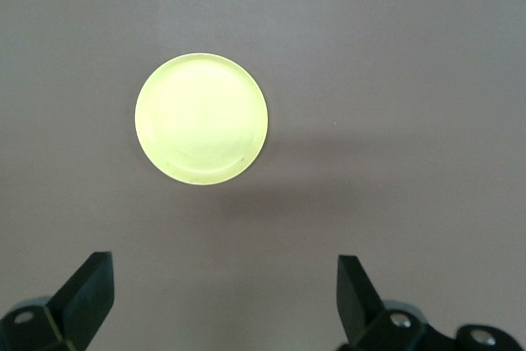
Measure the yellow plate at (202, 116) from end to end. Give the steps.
Real size ~ 18.6 cm
Edge pixels: (135, 118), (267, 118)
Apparent size = 267 - 135 = 132 px
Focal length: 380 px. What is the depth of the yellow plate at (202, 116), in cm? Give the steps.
Depth = focal length * real size / apparent size = 380 * 18.6 / 132 = 53.5 cm
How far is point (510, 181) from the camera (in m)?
0.555
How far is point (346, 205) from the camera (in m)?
0.563
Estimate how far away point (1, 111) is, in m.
0.549
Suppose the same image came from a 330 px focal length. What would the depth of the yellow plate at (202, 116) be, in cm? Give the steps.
Depth = focal length * real size / apparent size = 330 * 18.6 / 132 = 46.5 cm
